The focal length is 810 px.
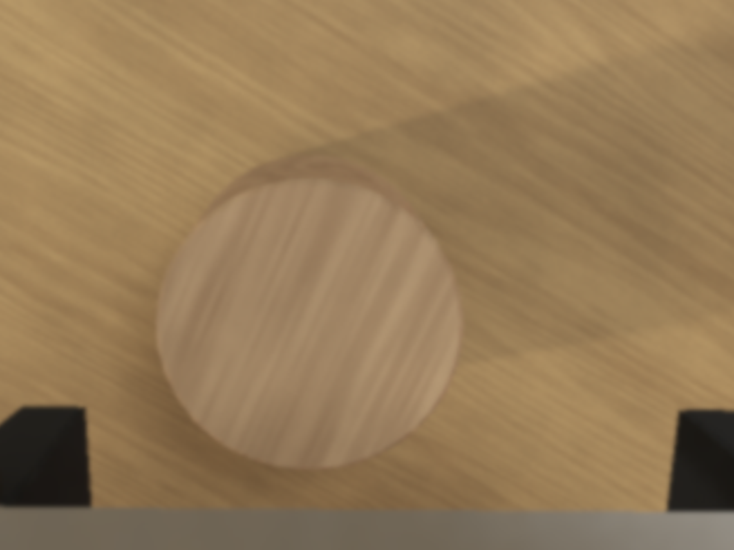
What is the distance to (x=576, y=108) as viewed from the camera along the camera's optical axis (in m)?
0.176

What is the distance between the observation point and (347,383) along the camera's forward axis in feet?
0.480

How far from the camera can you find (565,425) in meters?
0.194

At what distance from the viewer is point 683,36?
6.84 inches

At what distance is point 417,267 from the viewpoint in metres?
0.142

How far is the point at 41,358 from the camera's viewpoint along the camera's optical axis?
182 millimetres

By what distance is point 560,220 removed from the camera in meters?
0.182

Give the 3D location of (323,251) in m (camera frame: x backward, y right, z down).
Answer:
(-0.140, -0.008, -0.004)

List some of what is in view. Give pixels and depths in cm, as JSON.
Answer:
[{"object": "cylinder", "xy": [309, 316], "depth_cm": 14.3}]

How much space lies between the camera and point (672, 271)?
0.186 meters

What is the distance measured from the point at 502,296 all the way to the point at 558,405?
3.0cm

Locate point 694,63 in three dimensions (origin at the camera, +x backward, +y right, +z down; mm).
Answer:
(-175, 67, -44)
